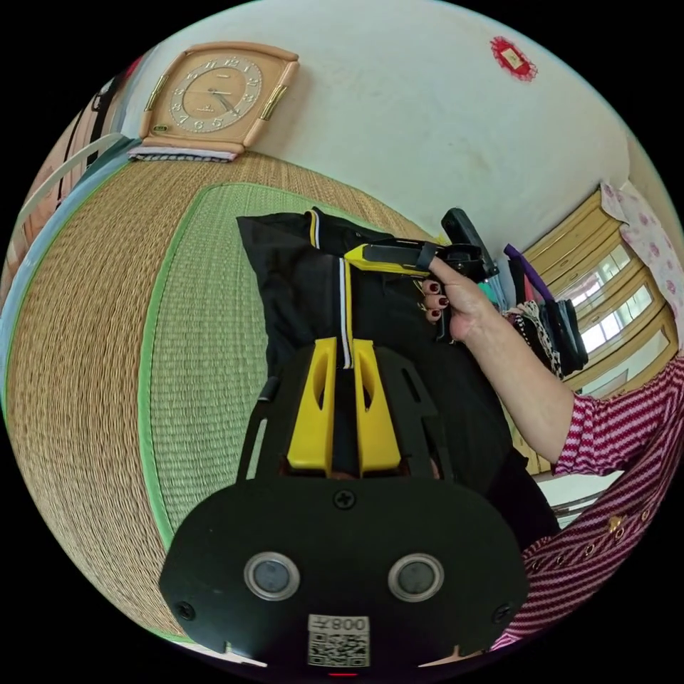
Query: Is it the surface at 410,187 or the surface at 283,455 that's farther from the camera? Reply in plain English.
Result: Out of the surface at 410,187 and the surface at 283,455, the one further from the camera is the surface at 410,187.
Query: which is deeper the surface at 480,209 or the surface at 503,290
Reply in plain English.
Result: As for the surface at 480,209 and the surface at 503,290, the farther away is the surface at 503,290.
Query: Is the surface at 326,506 further back in the scene than the surface at 271,341? (yes/no)
Result: no
Query: the surface at 266,328 further than 330 mm from cam
(yes/no)
Result: no
Query: How much is the distance from the surface at 480,209 to the surface at 503,290? Reply in plain English.
Result: A string stretched from the surface at 480,209 to the surface at 503,290 would measure 413 mm.
Query: need distance the surface at 271,341 to the surface at 410,187
Reply in plain English.
Result: The segment joining the surface at 271,341 and the surface at 410,187 has a length of 726 mm.
